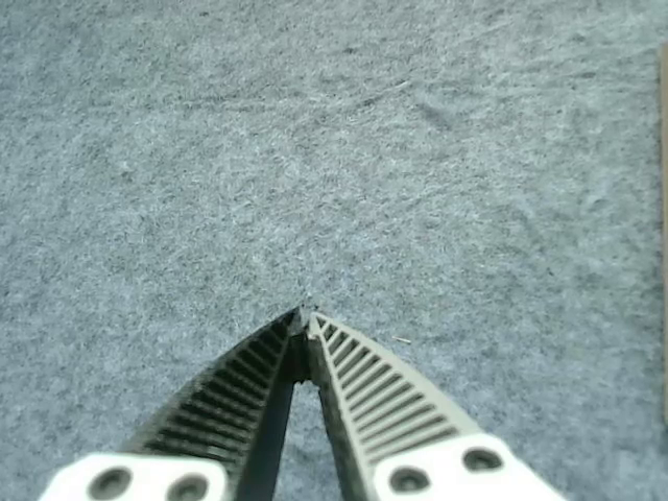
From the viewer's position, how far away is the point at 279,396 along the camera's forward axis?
0.11 m

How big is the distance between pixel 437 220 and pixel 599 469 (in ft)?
0.28

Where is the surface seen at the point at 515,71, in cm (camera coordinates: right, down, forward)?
(6.5, -6.4, 17.0)

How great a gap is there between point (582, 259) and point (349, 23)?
0.13 m

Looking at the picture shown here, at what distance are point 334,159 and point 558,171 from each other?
0.08m

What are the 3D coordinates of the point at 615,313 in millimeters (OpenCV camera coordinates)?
(82, 19, 138)

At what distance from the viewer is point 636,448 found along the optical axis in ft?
0.42

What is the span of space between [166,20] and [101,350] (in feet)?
0.52

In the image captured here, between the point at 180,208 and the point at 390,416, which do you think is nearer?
the point at 390,416

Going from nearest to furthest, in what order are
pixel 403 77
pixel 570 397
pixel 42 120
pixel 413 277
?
pixel 570 397, pixel 413 277, pixel 403 77, pixel 42 120

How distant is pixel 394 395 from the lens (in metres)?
0.09

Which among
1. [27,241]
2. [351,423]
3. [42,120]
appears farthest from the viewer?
[42,120]

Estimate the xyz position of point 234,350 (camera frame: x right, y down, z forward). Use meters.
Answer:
(-0.023, 0.024, 0.110)

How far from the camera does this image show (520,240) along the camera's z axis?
0.15 m

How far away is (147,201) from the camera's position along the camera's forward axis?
0.20m

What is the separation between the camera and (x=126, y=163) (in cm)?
21.0

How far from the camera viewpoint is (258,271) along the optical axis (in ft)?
0.57

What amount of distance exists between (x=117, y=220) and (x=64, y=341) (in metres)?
0.05

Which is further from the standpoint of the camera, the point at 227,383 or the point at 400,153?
the point at 400,153

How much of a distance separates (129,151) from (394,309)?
0.14m

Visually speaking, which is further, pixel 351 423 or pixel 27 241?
pixel 27 241

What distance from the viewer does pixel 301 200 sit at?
7.04 inches

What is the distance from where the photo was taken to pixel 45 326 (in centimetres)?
19.5
